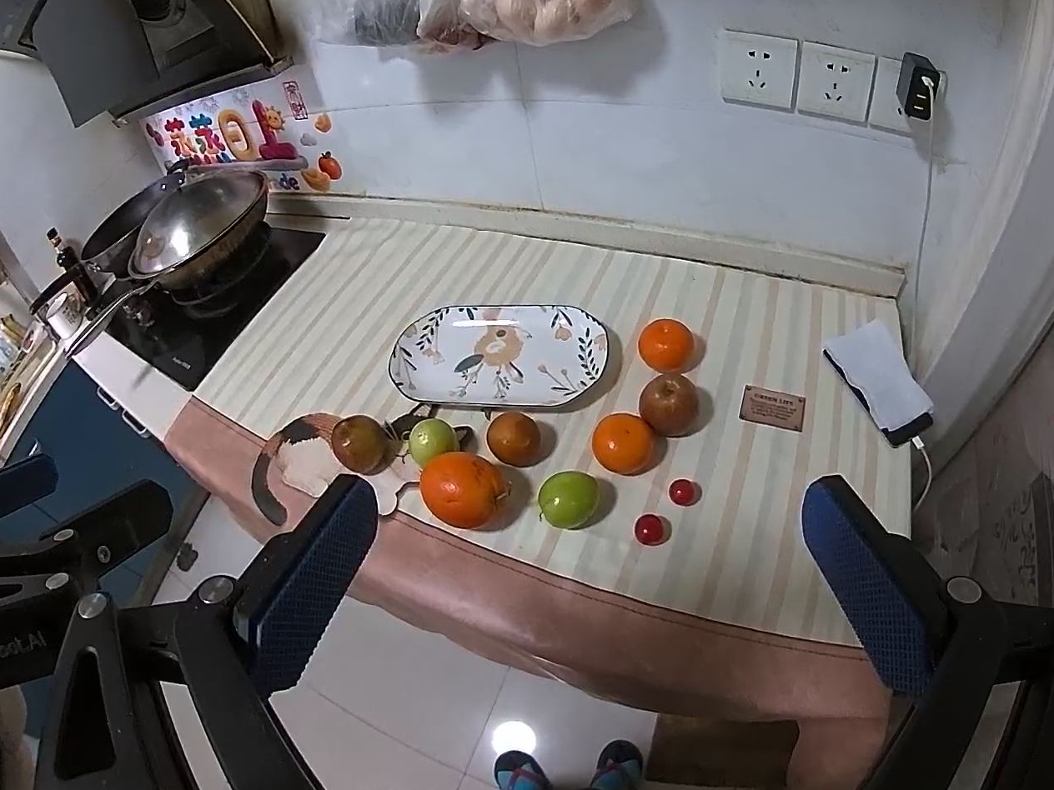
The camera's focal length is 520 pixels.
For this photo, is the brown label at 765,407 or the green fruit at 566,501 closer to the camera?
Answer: The green fruit
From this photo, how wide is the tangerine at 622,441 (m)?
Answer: Approx. 0.062 m
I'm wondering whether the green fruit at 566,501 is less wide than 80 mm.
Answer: Yes
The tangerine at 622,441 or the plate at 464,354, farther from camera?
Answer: The plate
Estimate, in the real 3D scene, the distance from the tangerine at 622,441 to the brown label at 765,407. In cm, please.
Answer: Approx. 18.0 cm
